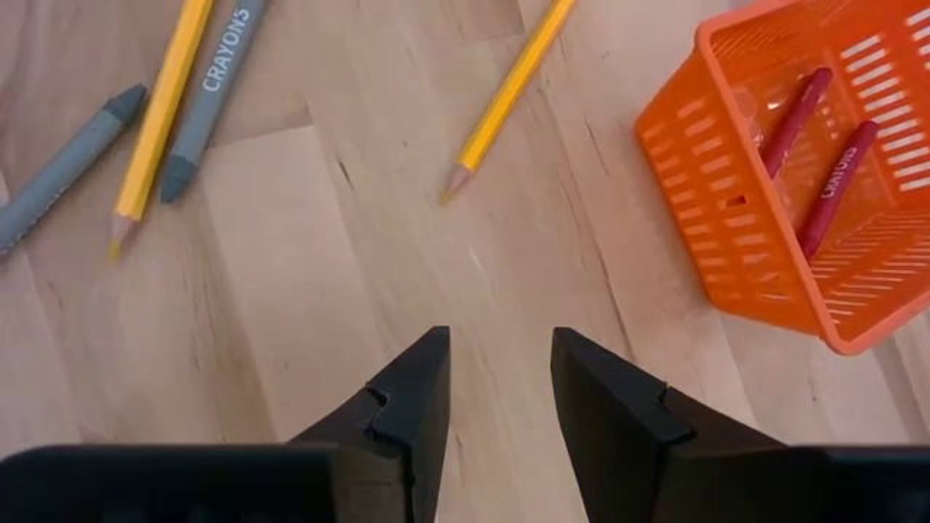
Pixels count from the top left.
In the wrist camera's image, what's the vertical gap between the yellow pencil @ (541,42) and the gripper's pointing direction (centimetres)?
Up: 7.3 cm
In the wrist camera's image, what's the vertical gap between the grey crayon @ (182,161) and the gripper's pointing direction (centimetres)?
Up: 3.4 cm
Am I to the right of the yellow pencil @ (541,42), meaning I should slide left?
No
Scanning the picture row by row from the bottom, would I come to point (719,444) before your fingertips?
Yes
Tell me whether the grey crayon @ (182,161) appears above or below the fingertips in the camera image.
Above
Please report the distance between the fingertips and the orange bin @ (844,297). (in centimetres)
14.2 cm
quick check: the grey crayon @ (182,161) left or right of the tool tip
Left
